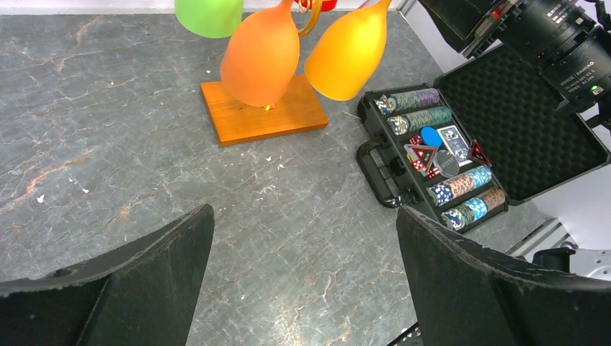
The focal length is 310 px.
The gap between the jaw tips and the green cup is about 316 mm.
